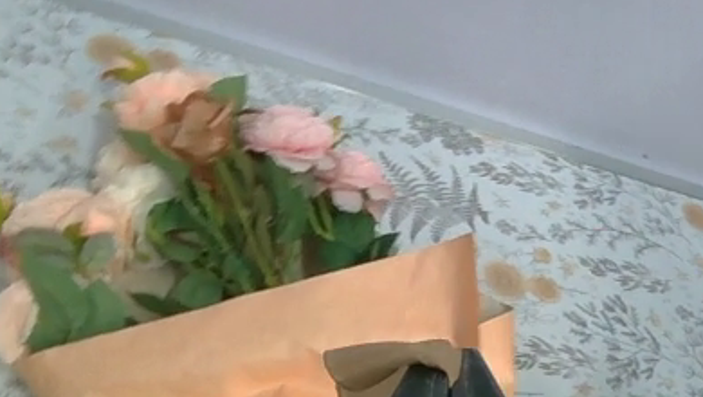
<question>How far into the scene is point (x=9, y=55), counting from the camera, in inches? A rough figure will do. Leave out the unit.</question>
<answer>26</answer>
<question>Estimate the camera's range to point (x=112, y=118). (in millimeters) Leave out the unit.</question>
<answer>656</answer>
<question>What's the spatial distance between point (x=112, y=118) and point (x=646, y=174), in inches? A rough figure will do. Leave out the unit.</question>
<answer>22</answer>
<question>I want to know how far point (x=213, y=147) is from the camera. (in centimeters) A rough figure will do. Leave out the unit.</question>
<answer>52</answer>
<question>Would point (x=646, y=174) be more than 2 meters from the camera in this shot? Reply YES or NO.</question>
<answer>NO</answer>
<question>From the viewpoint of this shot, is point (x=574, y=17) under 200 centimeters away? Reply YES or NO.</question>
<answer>YES</answer>
